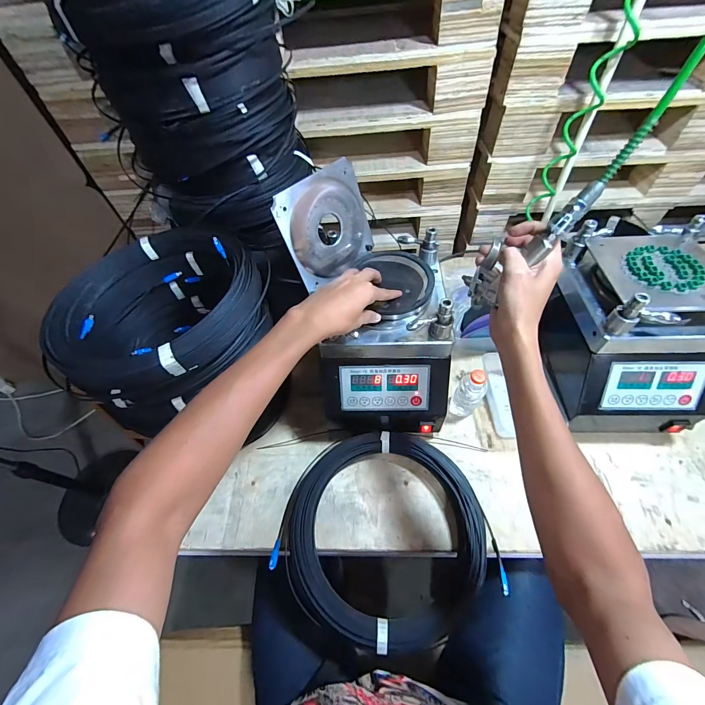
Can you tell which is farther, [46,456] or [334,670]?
[46,456]

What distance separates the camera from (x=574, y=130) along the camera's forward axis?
746 mm

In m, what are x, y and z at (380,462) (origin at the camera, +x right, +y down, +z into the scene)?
(0.056, 0.216, 0.641)

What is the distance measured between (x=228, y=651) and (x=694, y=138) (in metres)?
1.52

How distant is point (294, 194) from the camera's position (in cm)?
48.6

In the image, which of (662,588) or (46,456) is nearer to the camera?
(662,588)

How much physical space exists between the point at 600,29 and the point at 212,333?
95.1 centimetres

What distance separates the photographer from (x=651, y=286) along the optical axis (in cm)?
49.3

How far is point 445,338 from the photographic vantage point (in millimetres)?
511

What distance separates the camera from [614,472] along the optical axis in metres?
0.60

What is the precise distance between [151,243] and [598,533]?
2.473 feet

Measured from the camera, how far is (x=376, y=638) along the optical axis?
1.487ft

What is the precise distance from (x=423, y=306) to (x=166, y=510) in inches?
17.07

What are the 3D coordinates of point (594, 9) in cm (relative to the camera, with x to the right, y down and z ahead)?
(48.1, -68.2, 64.8)

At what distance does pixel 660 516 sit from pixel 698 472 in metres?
0.12

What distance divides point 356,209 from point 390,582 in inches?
47.85

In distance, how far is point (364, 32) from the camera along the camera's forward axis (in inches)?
32.81

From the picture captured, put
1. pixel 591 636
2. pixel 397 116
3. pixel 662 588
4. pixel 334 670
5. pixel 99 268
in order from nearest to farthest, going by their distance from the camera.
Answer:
pixel 591 636 → pixel 334 670 → pixel 99 268 → pixel 397 116 → pixel 662 588

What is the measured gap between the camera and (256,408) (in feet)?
1.16

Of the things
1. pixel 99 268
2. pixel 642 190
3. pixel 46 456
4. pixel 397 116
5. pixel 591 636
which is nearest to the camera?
pixel 591 636

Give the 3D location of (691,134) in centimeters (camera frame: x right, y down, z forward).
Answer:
(82.5, -53.1, 79.3)

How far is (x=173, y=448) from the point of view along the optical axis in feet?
0.93

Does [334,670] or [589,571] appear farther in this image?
[334,670]
